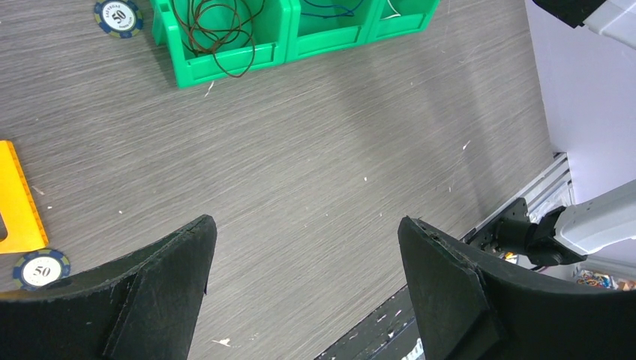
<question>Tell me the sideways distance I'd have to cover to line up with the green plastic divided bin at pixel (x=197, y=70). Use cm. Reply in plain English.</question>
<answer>For the green plastic divided bin at pixel (x=197, y=70): 11 centimeters left.</answer>
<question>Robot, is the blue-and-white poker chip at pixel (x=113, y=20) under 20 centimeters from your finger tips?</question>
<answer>nope</answer>
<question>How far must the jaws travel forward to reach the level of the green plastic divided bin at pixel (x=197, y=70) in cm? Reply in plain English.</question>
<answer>Approximately 20 centimeters.</answer>
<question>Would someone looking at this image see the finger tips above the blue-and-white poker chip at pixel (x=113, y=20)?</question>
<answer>Nope.</answer>
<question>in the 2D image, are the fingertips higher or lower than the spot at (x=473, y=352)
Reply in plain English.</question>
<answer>In the 2D image, the fingertips appear higher than the spot at (x=473, y=352).</answer>
